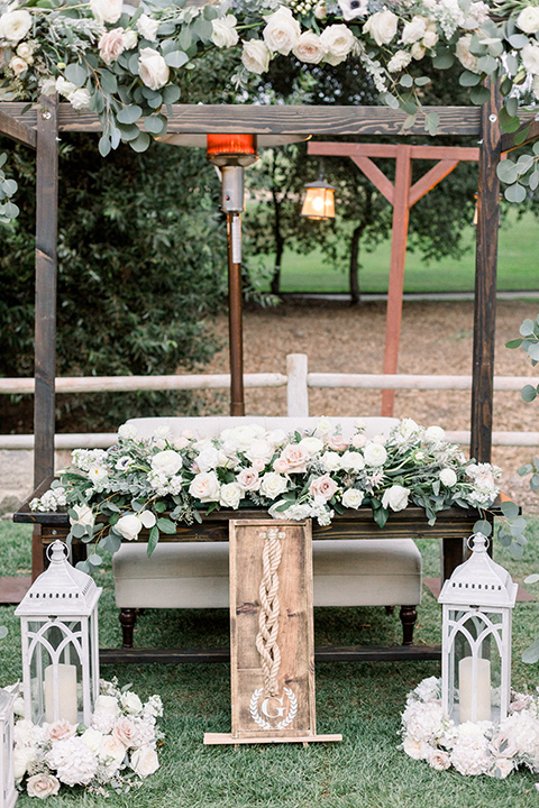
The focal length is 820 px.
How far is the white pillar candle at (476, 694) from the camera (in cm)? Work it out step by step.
Edge pixels: (473, 657), (473, 721)
True span ≈ 19.8 cm
Span in the image = 721 − 657 = 64 px
Distance from the camera = focal length × true span / span in the image = 820 × 19.8 / 64 = 253.7 cm
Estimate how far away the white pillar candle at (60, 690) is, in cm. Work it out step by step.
Edge pixels: (60, 663), (61, 720)
True span ≈ 17.2 cm
Span in the image = √((61 − 60)² + (720 − 663)²) = 57 px
Distance from the camera = focal length × true span / span in the image = 820 × 17.2 / 57 = 247.4 cm
